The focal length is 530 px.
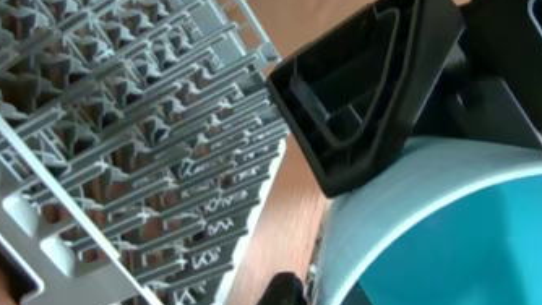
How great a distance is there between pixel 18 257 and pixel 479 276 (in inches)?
14.09

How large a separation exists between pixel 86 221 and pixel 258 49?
1.558 ft

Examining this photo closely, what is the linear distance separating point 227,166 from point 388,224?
573 mm

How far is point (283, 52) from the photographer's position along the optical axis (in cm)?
96.0

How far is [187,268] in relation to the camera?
22.92 inches

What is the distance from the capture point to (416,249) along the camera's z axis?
14.3 cm

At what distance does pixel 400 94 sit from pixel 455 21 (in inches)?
1.75

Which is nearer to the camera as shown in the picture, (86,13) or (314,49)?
(314,49)

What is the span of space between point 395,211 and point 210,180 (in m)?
0.60

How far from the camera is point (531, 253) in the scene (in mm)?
130

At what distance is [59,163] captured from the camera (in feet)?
1.61

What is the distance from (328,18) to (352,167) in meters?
0.83

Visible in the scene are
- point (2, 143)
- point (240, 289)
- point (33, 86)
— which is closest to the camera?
point (2, 143)

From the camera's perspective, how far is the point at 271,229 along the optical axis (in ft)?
2.63

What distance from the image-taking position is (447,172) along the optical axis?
0.266 ft

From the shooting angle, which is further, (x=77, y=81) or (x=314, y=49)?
(x=77, y=81)

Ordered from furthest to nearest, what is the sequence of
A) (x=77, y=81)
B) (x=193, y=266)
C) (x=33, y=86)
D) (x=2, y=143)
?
(x=193, y=266)
(x=77, y=81)
(x=33, y=86)
(x=2, y=143)

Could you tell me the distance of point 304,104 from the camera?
0.15 metres

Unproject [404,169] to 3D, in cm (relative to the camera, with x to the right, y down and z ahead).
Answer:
(2.6, 0.3, 10.2)

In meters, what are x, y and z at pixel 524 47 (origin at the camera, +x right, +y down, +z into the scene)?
(0.086, -0.035, 0.170)

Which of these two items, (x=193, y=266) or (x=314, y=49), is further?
(x=193, y=266)

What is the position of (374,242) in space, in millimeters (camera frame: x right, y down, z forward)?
(15, 13, 74)

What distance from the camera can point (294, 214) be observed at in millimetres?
881
